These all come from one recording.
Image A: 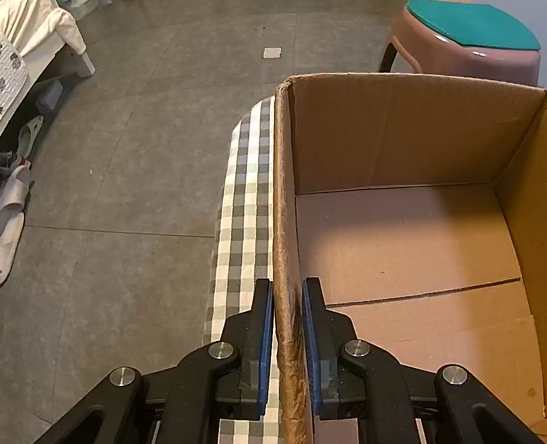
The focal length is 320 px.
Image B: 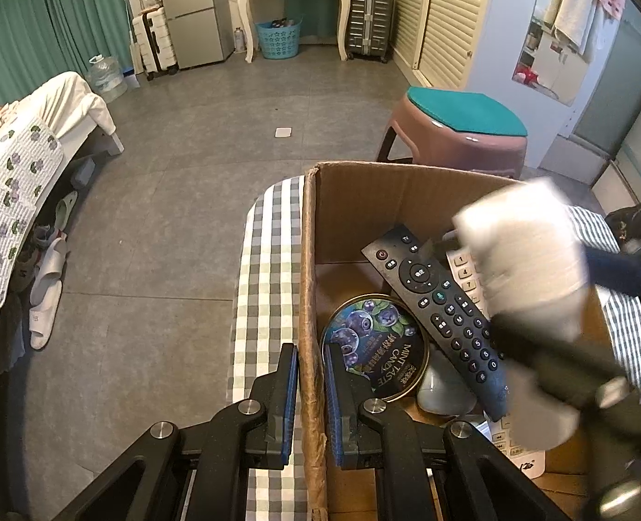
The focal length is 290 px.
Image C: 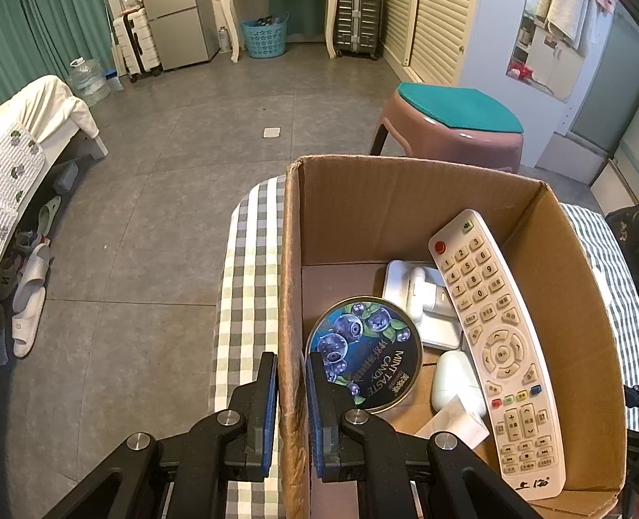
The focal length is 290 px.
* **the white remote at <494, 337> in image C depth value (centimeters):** 17
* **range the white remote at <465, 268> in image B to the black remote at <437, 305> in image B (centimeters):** 4
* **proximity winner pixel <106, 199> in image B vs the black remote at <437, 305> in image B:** black remote at <437, 305> in image B
